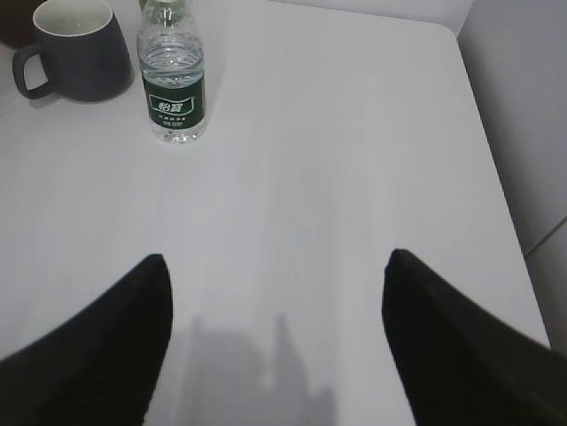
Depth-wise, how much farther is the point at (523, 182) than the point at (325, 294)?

11.0 centimeters.

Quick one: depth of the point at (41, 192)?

38.8 centimeters.

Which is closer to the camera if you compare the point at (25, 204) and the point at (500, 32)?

The point at (25, 204).

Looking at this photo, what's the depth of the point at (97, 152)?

42.3 centimeters.

